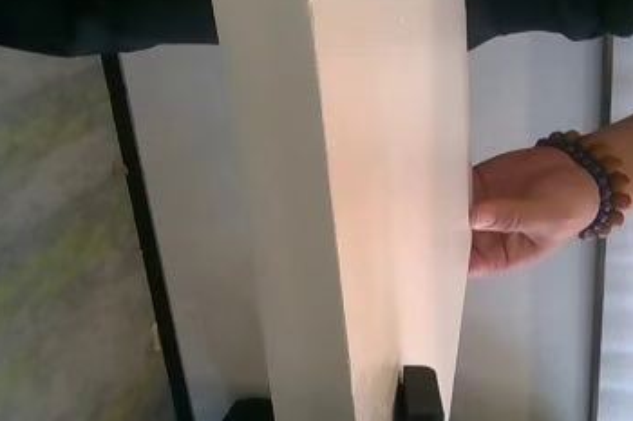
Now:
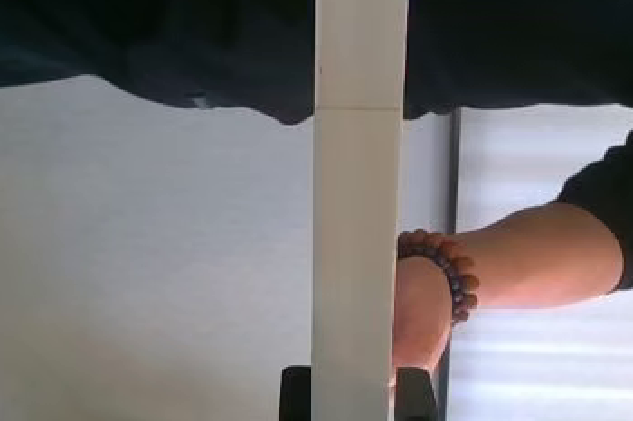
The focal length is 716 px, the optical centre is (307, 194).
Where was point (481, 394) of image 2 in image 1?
out of view
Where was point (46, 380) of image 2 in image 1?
[220, 301]
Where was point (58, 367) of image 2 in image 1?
[231, 289]
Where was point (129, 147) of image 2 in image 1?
hidden
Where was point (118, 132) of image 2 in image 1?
hidden
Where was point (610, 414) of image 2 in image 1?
out of view
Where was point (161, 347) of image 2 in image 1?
hidden
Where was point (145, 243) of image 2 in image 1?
hidden
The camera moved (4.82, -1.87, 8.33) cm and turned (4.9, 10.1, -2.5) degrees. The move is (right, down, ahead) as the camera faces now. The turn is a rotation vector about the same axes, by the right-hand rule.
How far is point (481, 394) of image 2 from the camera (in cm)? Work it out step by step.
Match in image 1: out of view, so can't triangulate
Depth ≈ 138.8 cm
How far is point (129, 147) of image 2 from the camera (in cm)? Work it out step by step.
Match in image 1: hidden, so can't triangulate
Depth ≈ 134.1 cm
